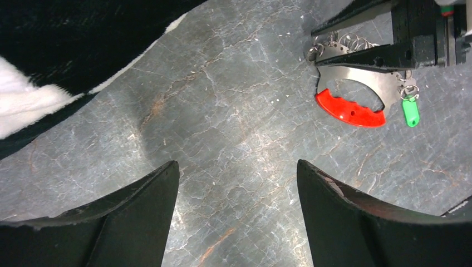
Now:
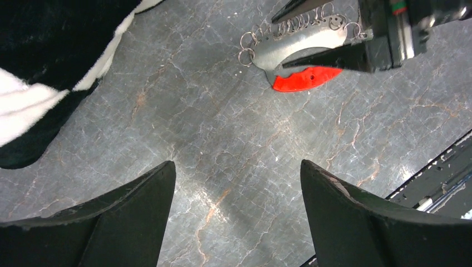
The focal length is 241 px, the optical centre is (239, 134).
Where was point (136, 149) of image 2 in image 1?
[137, 167]
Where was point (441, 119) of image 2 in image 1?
[443, 186]
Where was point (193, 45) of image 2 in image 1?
[234, 57]
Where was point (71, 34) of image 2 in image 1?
[120, 25]
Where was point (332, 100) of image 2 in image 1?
[358, 149]
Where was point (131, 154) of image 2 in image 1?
[130, 171]
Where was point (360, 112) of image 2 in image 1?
[380, 166]
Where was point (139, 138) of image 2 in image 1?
[144, 153]
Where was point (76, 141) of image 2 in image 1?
[60, 142]
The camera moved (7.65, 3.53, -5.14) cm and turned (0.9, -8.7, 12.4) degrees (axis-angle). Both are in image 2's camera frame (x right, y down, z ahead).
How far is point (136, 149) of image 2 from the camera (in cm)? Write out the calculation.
Same point in image 1: (137, 167)
Lens distortion: small
With the camera's turn undone = (137, 167) rotated by (-0.9, 8.7, -12.4) degrees = (187, 186)
Shift in x = 187 - 136 = 51 px
Pixels from centre = 187 - 239 = -52 px
Depth = (focal length * move right - pixels from centre * move ahead) / shift = (241 * 7.65 - (-52) * (-5.14)) / 51 = (1843.65 - 267.28) / 51 = 1576.37 / 51 = 30.9 cm
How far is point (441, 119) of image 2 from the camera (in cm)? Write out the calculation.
Same point in image 1: (443, 186)
Lens distortion: small
With the camera's turn undone = (443, 186) rotated by (-0.9, 8.7, -12.4) degrees = (525, 142)
Shift in x = 525 - 441 = 84 px
Pixels from centre = 525 - 239 = 286 px
Depth = (focal length * move right - pixels from centre * move ahead) / shift = (241 * 7.65 - 286 * (-5.14)) / 84 = (1843.65 - (-1470.04)) / 84 = 3313.69 / 84 = 39.4 cm
